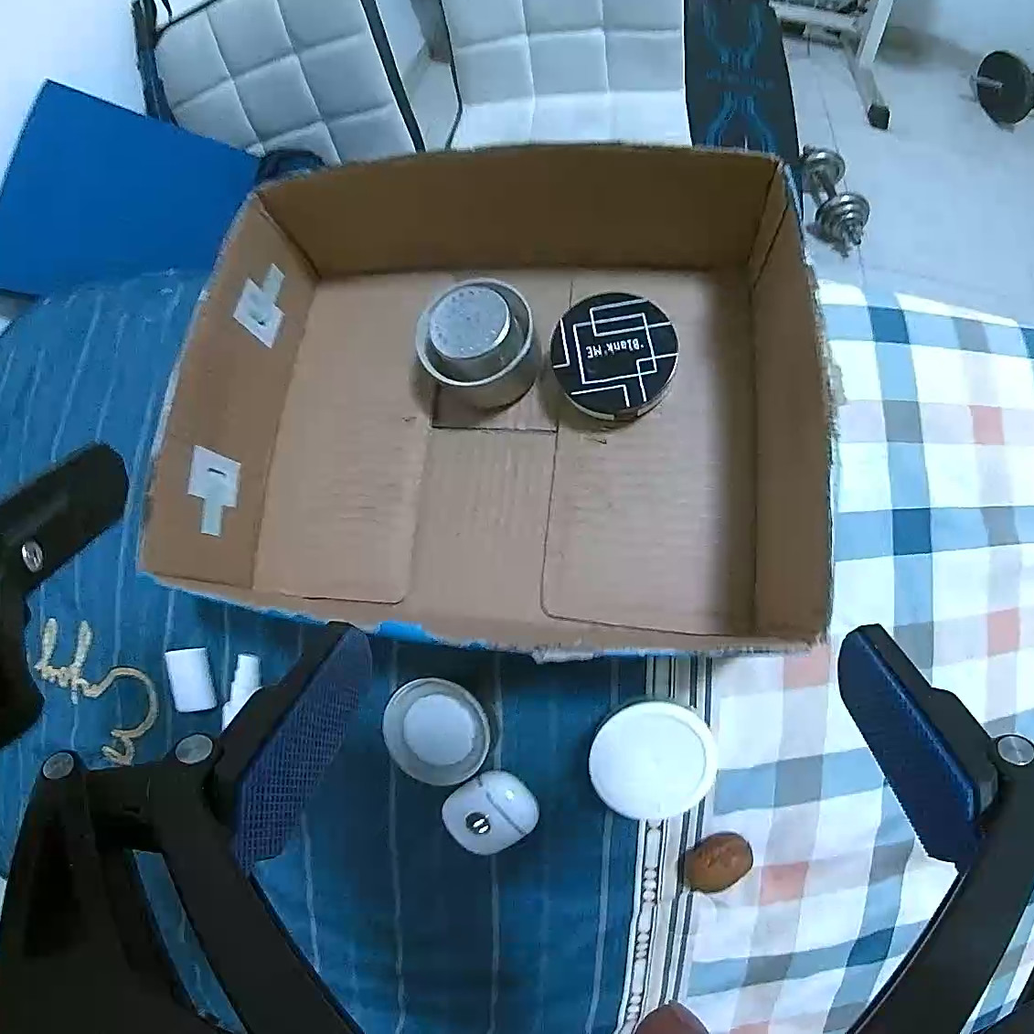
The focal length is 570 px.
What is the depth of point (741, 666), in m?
0.295
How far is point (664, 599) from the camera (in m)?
0.305
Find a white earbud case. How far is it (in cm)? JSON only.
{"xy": [491, 811], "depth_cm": 26.4}
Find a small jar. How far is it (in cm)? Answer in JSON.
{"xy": [439, 730], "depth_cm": 27.5}
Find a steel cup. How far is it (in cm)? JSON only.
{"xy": [475, 345], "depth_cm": 29.2}
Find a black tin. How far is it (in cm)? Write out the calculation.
Location: (614, 354)
Opposite edges: (551, 336), (673, 377)
Span in the image = sqrt((673 - 551)^2 + (377 - 336)^2) = 129 px
Real span ≈ 7.3 cm
Distance = focal length * real span / span in the image = 570 * 7.3 / 129 = 32.3 cm
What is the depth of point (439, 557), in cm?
31.7
